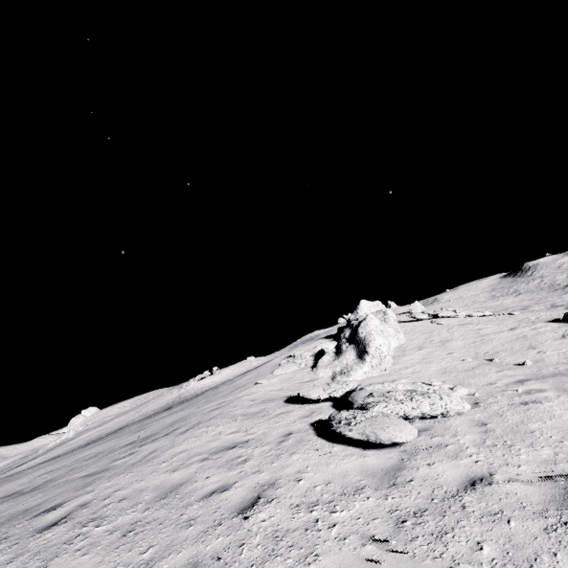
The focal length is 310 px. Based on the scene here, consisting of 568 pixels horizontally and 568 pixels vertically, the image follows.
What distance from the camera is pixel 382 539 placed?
3.40 m

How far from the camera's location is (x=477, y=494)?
3929 millimetres

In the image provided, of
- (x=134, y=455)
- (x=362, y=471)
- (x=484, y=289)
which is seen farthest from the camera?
(x=484, y=289)

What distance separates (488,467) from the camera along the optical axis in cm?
453

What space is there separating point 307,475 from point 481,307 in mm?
49075

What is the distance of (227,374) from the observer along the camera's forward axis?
159 feet

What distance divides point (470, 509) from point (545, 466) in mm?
1647

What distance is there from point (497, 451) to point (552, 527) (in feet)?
6.60

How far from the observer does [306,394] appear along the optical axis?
31.4 ft

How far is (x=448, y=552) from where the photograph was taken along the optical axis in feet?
9.92

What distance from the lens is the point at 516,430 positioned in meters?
5.59

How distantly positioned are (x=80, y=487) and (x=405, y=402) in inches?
321

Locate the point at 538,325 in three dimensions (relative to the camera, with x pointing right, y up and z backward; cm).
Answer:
(1322, -220, -1547)

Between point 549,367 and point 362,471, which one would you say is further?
point 549,367

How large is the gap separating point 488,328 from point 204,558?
18444 millimetres

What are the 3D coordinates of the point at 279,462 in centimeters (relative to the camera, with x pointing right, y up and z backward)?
(-9, -352, -595)

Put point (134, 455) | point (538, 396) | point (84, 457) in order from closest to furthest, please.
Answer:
point (538, 396) < point (134, 455) < point (84, 457)

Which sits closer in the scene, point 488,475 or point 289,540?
point 289,540

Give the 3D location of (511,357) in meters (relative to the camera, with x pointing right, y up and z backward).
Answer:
(8.98, -2.95, -11.75)

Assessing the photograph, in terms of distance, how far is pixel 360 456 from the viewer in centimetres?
556

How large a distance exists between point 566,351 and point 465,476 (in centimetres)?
1039

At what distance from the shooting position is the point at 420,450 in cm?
542

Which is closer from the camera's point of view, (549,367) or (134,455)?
(134,455)
